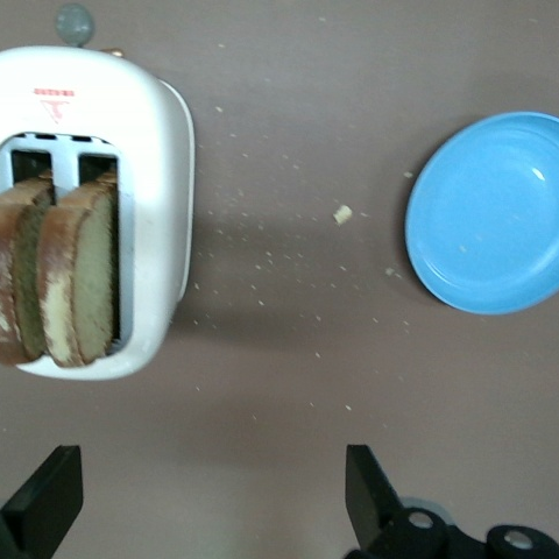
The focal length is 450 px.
To center the slice at pixel 75,249 on the tool axis, the gripper moves 7.8 centimeters left and 7.4 centimeters up.
To center the blue plate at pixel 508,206 on the tool axis, the gripper moves 27.7 centimeters right and 11.5 centimeters up.
The approach depth from the fingertips to the blue plate is about 29.9 centimeters.
